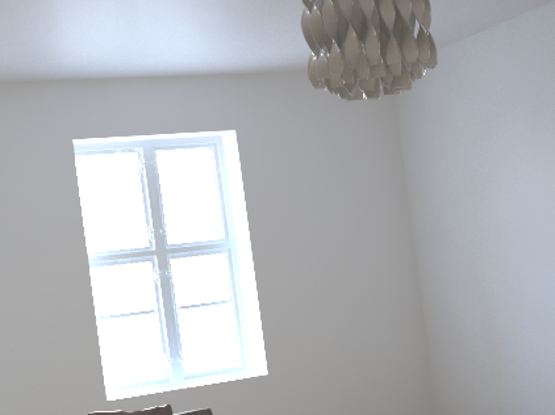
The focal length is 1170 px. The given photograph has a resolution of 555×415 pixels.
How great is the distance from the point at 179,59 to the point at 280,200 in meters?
1.35

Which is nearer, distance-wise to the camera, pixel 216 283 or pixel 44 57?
pixel 44 57

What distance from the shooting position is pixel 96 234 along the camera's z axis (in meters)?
7.81

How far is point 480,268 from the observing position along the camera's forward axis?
8.14 m

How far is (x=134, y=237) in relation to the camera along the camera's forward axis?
26.1 feet

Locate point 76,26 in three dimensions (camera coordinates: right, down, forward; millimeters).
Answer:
(-1075, -966, 6277)

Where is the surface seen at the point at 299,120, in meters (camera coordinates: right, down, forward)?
(0.15, -0.62, 8.42)

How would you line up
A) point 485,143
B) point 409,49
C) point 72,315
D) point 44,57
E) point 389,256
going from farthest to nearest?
1. point 389,256
2. point 485,143
3. point 72,315
4. point 44,57
5. point 409,49

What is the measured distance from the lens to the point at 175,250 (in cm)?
803

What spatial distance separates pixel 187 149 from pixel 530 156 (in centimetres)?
232

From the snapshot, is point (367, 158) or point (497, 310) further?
point (367, 158)

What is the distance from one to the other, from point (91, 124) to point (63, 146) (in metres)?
0.25

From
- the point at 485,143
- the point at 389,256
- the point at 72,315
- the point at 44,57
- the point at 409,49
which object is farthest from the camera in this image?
the point at 389,256

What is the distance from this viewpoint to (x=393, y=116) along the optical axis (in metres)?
8.83

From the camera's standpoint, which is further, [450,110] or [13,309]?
[450,110]

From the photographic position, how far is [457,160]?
828cm

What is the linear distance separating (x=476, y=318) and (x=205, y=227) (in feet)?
6.55

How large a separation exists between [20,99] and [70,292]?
1272 mm

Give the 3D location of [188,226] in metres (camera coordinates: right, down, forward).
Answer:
(-0.62, 0.13, 8.16)

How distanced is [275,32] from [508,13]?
5.03 ft

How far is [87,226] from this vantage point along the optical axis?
307 inches

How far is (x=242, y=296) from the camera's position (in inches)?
324

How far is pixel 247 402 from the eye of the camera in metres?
7.92
